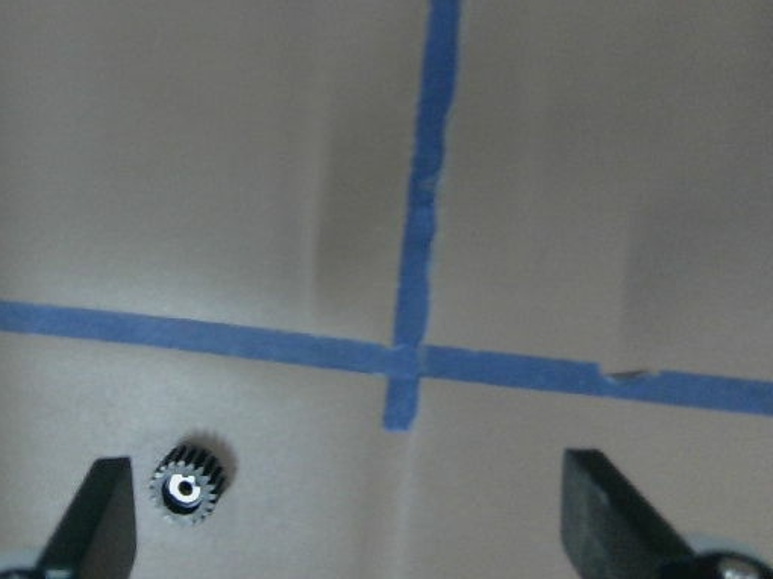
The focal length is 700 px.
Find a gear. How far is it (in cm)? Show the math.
Position in the image: (188, 476)
Edge pixels: (169, 520), (205, 448)
Apparent size = sqrt((205 - 169)**2 + (520 - 448)**2) = 80 px
Physical size ~ 2.6 cm
Depth = focal length * physical size / apparent size = 700 * 2.6 / 80 = 22.8 cm
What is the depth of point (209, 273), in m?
0.217
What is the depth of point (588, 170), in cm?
19.7
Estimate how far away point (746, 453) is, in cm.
20.0
